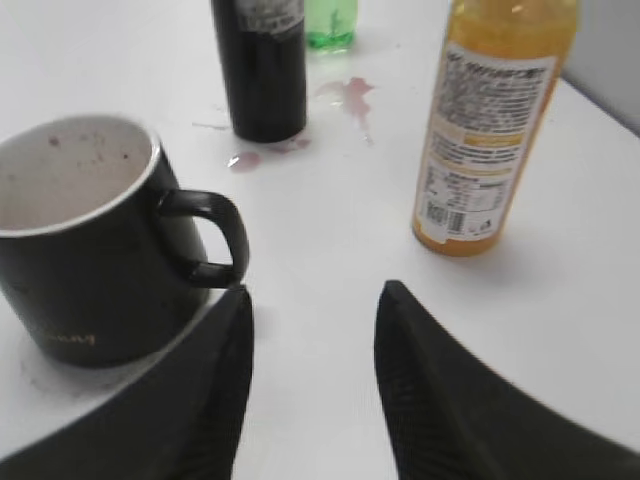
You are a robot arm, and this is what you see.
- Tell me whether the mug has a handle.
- Yes, the mug has a handle.
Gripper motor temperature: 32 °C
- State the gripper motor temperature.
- 32 °C
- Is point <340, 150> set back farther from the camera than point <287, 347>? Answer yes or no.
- yes
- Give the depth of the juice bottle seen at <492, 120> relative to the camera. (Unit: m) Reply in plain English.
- Its depth is about 0.210 m.
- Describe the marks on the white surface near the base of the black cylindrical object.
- Reddish-pink stains
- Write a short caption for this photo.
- Gripper over a stained white table with a mug and bottles
